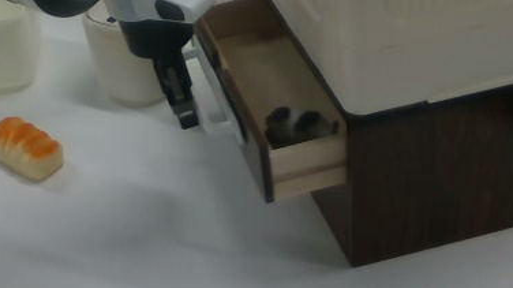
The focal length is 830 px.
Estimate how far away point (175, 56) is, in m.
0.865
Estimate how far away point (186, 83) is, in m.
0.915
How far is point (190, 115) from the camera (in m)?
0.941
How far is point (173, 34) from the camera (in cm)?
85.2
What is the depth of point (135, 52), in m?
0.870
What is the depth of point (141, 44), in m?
0.856
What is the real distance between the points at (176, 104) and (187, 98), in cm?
1.3
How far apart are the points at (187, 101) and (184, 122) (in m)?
0.079
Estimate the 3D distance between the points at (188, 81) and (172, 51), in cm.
6.2
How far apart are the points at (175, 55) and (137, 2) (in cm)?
8.5
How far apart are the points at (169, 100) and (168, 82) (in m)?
0.022
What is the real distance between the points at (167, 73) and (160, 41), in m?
0.041
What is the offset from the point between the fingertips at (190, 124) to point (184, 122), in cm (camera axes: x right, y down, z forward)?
-0.7, -0.5, -2.1
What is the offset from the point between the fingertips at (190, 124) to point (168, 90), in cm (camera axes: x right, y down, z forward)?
-2.7, -4.2, -5.2
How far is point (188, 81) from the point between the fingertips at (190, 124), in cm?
7.7
